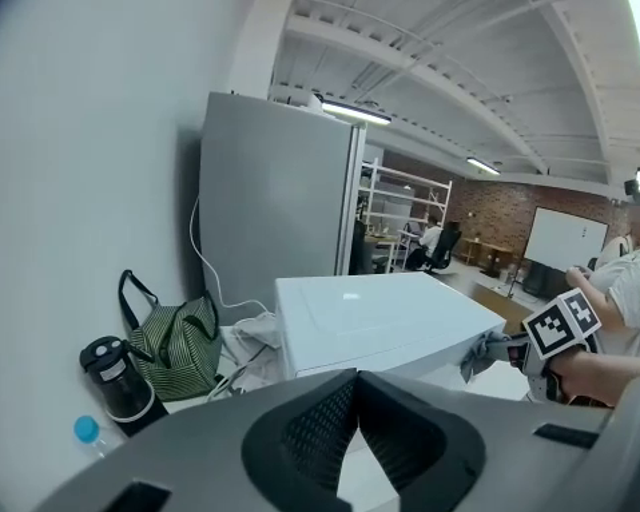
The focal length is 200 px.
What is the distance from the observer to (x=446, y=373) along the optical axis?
0.968 ft

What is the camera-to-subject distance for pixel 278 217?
0.737m

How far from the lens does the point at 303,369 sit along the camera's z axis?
0.233 metres

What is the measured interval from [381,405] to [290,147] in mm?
768

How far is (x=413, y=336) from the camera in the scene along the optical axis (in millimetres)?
290

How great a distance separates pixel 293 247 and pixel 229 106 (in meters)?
0.546

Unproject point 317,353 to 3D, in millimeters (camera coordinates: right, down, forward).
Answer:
(-7, 133, 260)

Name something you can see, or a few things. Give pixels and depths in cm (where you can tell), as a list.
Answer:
- small water bottle (88, 431)
- black capped flask (118, 380)
- green striped bag (178, 346): 36.8 cm

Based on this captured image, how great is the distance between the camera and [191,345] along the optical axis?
0.381 meters

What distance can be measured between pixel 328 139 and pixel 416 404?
2.700ft

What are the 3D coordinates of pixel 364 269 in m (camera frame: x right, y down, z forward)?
(0.437, 0.133, 1.973)

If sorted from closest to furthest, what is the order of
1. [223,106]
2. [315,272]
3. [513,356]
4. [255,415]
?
[255,415] < [513,356] < [223,106] < [315,272]

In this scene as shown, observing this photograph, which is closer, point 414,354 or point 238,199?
point 414,354

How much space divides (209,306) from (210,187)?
383mm

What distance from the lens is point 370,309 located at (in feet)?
1.192

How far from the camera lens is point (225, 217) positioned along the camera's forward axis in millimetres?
675

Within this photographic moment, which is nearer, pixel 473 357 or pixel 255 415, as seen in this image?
pixel 255 415

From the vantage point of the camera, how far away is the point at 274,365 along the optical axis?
0.487 m
